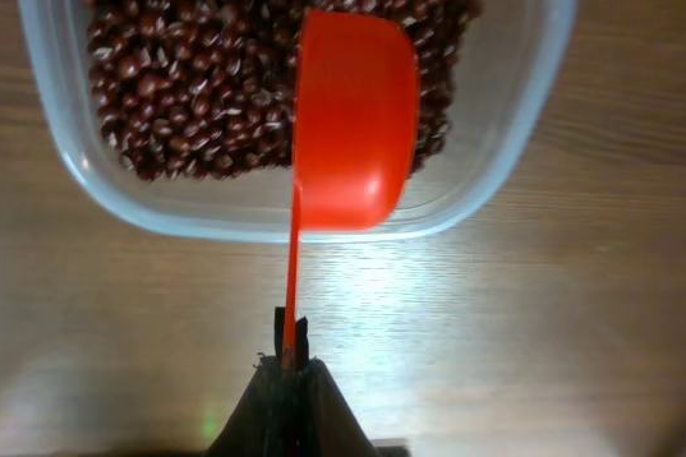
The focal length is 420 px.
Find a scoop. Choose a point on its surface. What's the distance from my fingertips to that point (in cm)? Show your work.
Where the fingertips would meet: at (298, 378), depth ~ 9.5 cm
Scoop: at (358, 81), depth ~ 9.8 cm
Forward = object depth - fingertip depth = 9.8 - 9.5 = 0.3 cm
Right of the fingertips ~ 1.4 cm
Down from the fingertips ~ -6.9 cm
Total distance = sqrt(forward**2 + right**2 + down**2) = sqrt(0.3**2 + 1.4**2 + (-6.9)**2) = 7.0 cm
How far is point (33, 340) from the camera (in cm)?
28.0
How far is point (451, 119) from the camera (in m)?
0.22
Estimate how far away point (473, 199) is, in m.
0.16
